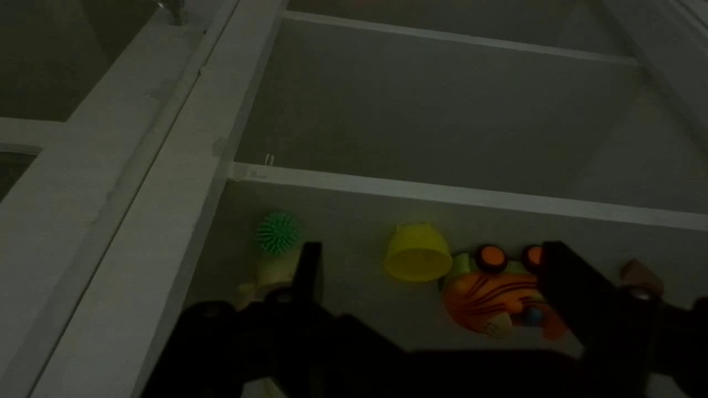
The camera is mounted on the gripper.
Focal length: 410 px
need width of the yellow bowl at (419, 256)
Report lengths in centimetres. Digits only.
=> 6
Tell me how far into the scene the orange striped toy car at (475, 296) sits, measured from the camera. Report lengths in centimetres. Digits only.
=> 37
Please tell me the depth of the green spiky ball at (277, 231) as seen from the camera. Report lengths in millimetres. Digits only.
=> 349
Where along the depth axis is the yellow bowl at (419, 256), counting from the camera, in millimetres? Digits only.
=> 348
